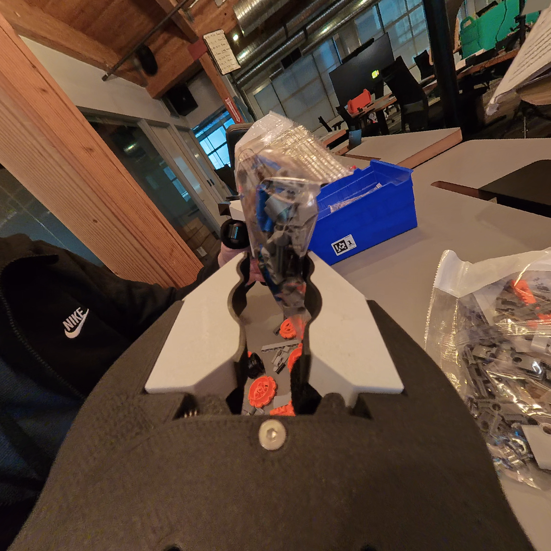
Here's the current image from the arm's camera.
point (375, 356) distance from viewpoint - 71mm.
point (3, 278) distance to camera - 280mm.
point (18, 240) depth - 343mm.
